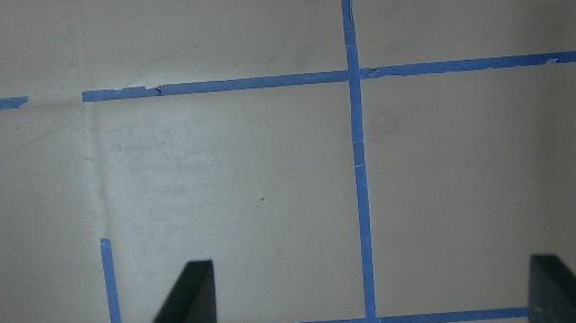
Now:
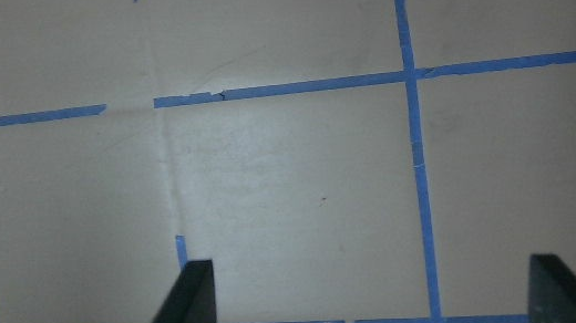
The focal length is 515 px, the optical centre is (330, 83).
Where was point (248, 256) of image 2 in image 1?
[180, 259]
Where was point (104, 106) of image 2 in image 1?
[26, 99]
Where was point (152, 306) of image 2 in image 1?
[71, 316]
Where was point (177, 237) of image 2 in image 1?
[102, 240]
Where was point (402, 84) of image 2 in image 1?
[346, 83]
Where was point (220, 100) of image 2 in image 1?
[156, 95]
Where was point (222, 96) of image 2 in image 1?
[158, 91]
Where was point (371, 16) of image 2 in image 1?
[317, 14]
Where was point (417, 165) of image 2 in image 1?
[357, 165]
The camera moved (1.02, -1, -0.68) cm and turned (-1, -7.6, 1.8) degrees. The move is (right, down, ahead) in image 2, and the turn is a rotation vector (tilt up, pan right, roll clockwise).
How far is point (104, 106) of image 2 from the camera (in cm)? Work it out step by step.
In image 1: (26, 99)
Lens distortion: small
With the camera's turn undone = (26, 99) rotated by (1, 7.6, -1.8) degrees = (112, 97)
Shift in y = 97 - 106 = -9 px, too small to triangulate
Estimated depth ≈ 51.4 cm
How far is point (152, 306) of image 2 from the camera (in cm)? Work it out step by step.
In image 1: (71, 316)
Lens distortion: small
With the camera's turn undone = (71, 316) rotated by (1, 7.6, -1.8) degrees = (160, 300)
Shift in x = 160 - 152 = 8 px, too small to triangulate
Estimated depth ≈ 53.5 cm
